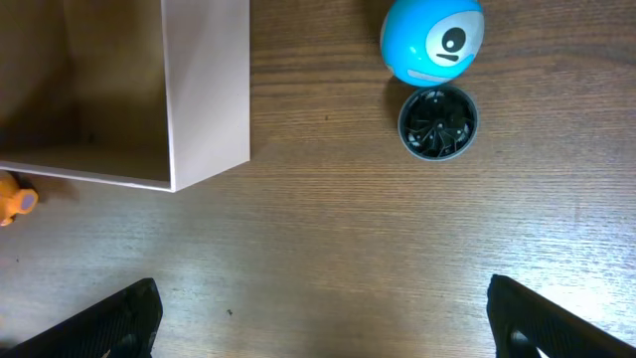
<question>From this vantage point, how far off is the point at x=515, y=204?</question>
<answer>Roughly 24.3 cm.</answer>
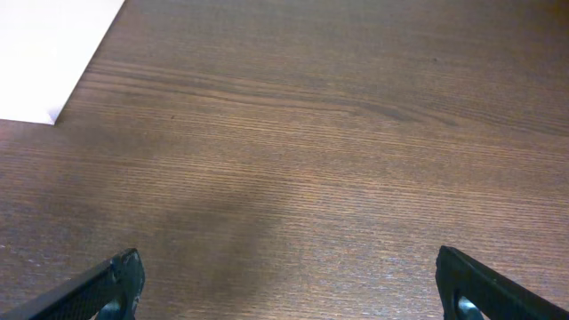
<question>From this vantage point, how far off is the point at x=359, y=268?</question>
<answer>Roughly 19.5 cm.</answer>
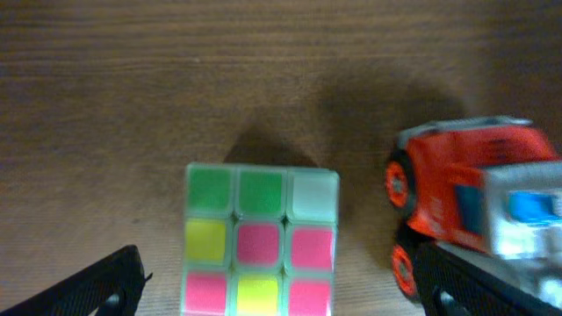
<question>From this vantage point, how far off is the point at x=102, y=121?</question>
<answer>Roughly 17.5 cm.</answer>
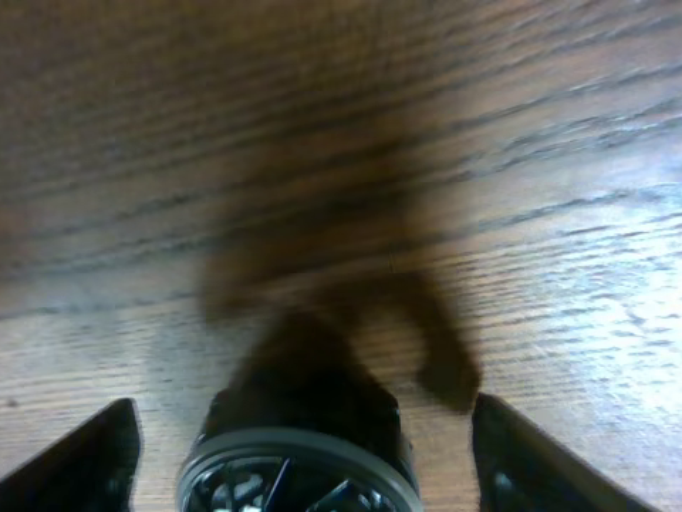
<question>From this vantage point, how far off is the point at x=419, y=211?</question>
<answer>Roughly 8.5 cm.</answer>
